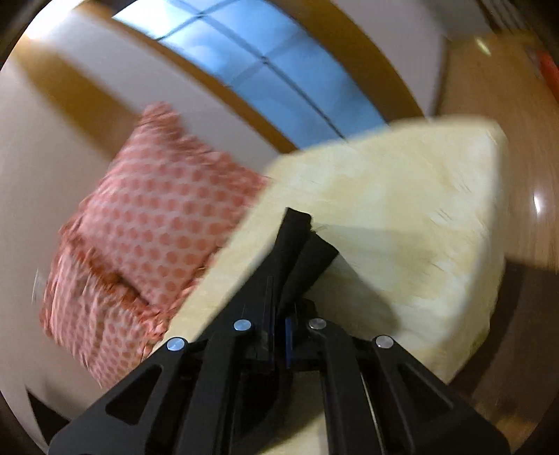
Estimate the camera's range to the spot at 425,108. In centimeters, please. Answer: Approximately 109.3 cm.
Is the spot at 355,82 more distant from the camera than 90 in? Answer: No.
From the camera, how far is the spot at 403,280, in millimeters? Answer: Approximately 117 mm.
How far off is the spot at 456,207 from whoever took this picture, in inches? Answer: Approximately 4.3 in.
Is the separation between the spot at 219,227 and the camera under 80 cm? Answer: Yes.
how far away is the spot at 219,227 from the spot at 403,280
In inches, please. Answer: Approximately 15.5 in.
